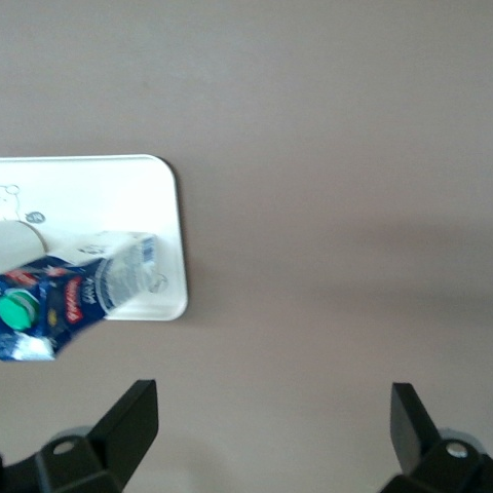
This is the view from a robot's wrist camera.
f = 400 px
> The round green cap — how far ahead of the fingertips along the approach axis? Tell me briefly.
The approach-axis offset between the TCP and the round green cap is 0.169 m.
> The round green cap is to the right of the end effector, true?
no
